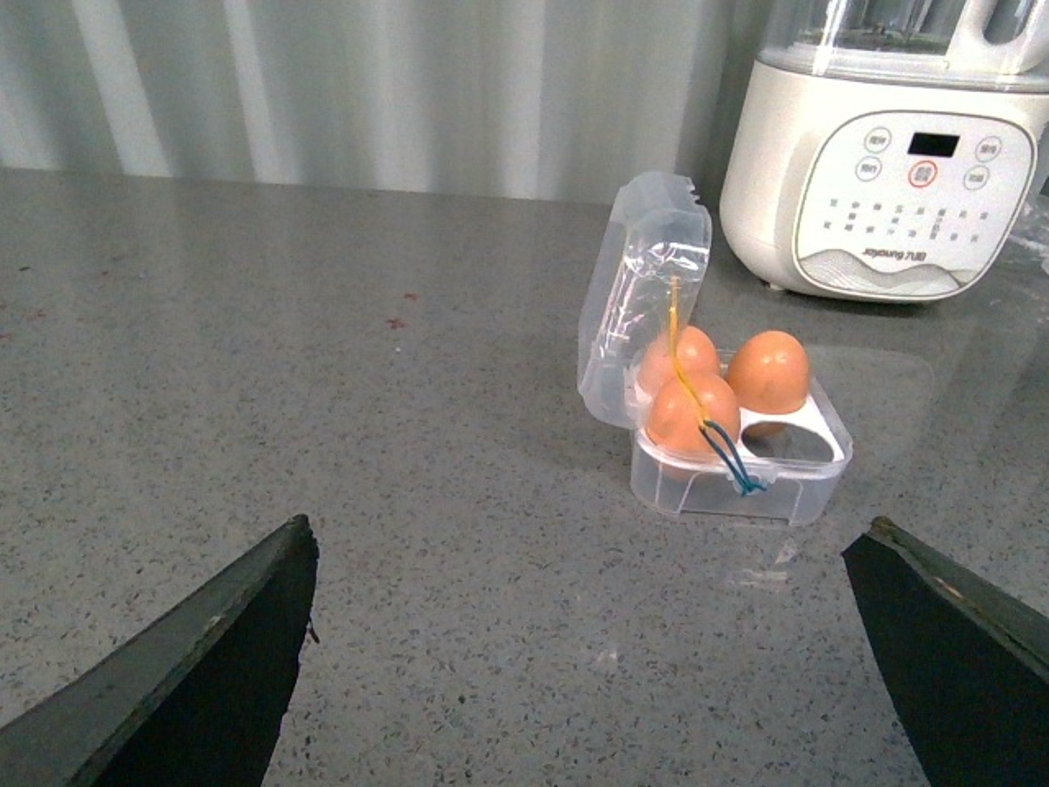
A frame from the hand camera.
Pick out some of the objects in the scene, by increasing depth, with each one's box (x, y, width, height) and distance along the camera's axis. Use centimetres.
clear plastic egg carton: [577, 172, 275, 353]; 25.0 cm
brown egg: [646, 372, 95, 85]; 29.1 cm
brown egg: [726, 331, 84, 84]; 31.9 cm
brown egg: [638, 326, 82, 69]; 32.0 cm
white blender: [721, 0, 328, 302]; 44.3 cm

